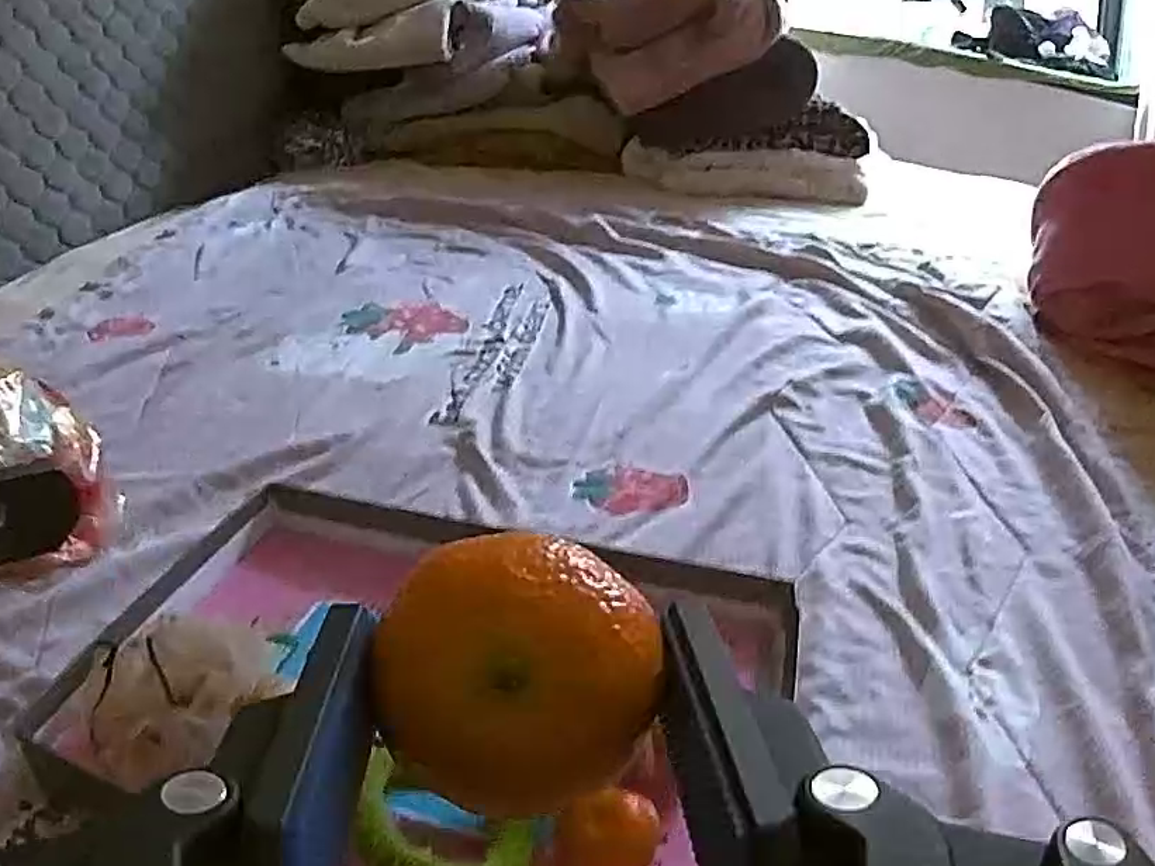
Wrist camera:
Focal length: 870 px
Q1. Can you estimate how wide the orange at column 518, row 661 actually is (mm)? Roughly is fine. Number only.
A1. 36

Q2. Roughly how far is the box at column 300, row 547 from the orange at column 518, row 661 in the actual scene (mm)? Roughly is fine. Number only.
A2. 396

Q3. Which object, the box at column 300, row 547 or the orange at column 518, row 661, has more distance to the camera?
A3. box

